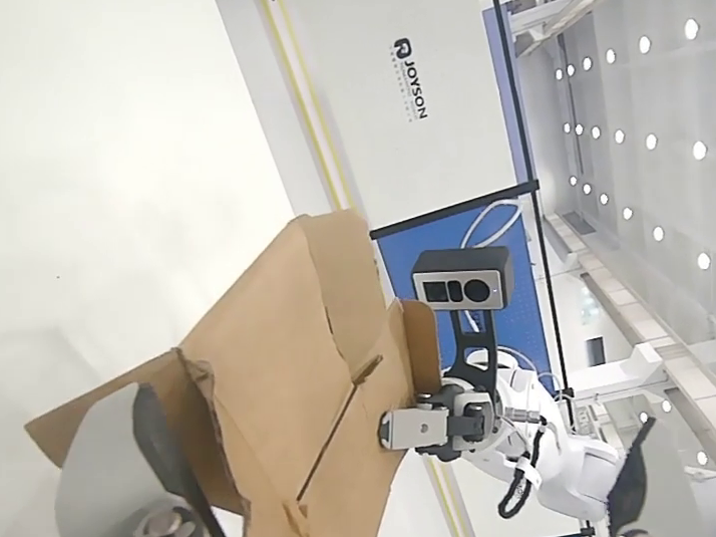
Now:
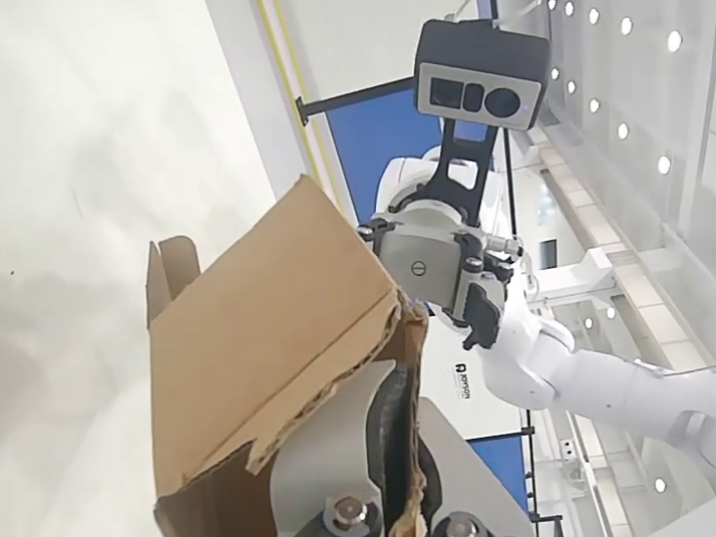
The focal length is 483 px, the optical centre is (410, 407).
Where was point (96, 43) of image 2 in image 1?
[195, 217]
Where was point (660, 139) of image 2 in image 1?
[697, 238]
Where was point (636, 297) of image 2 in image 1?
[691, 389]
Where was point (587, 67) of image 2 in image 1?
[617, 181]
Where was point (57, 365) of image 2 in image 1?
hidden
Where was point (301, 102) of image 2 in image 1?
hidden
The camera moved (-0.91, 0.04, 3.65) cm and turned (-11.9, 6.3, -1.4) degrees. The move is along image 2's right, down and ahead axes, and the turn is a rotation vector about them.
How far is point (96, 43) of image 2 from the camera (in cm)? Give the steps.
Match in image 1: (195, 217)
Lens distortion: too large to triangulate
Depth by eye ≈ 31.0 cm
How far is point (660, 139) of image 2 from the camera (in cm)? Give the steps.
Match in image 1: (697, 238)
Lens distortion: too large to triangulate
Depth by eye ≈ 530.3 cm
